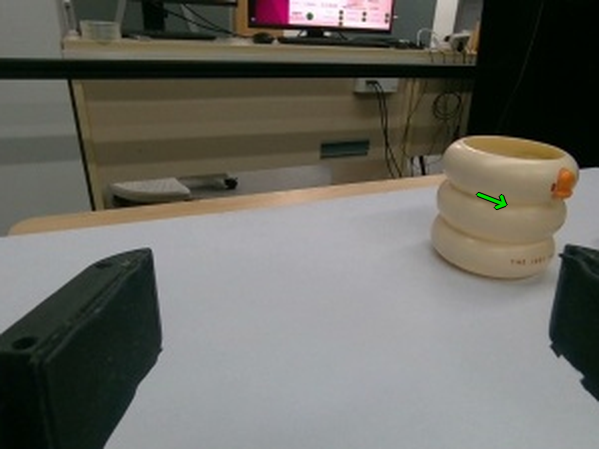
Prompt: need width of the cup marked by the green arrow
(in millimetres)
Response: 100

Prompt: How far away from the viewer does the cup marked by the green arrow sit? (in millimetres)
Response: 329

